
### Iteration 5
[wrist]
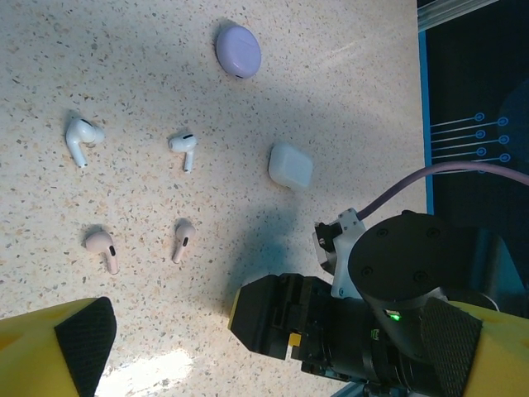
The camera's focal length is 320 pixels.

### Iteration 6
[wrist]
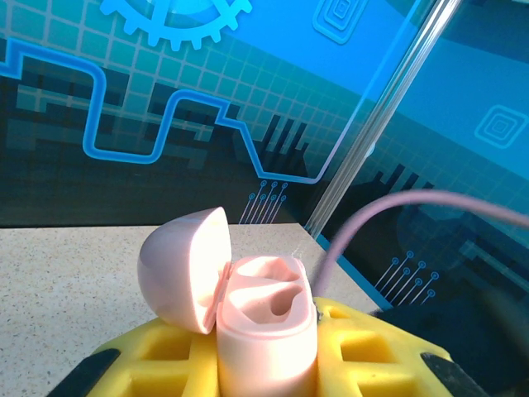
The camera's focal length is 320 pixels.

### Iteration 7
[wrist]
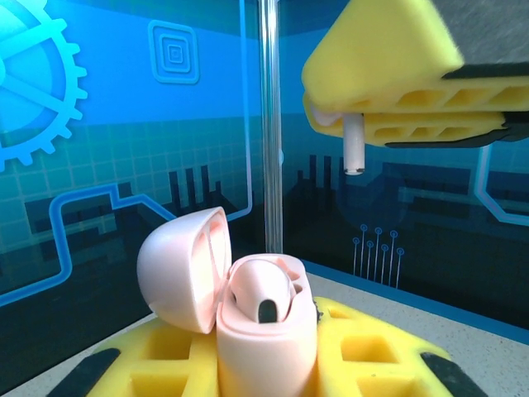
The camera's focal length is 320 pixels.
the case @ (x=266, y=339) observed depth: 5.8 centimetres
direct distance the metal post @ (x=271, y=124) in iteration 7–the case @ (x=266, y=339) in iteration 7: 84.7 centimetres
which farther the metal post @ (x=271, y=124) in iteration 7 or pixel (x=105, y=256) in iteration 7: the metal post @ (x=271, y=124) in iteration 7
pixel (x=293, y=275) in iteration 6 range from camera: 8.2 centimetres
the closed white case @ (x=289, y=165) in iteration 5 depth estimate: 34.3 centimetres
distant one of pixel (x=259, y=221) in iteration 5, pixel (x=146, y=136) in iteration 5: pixel (x=259, y=221) in iteration 5
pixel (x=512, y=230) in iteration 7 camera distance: 59.6 centimetres
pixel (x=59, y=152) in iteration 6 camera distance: 50.3 centimetres
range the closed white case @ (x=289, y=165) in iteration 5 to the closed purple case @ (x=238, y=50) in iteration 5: 12.4 centimetres
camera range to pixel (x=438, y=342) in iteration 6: 11.6 centimetres
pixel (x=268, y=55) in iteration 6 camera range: 60.5 centimetres
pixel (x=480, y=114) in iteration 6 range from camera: 69.6 centimetres
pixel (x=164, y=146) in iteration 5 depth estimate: 26.5 centimetres
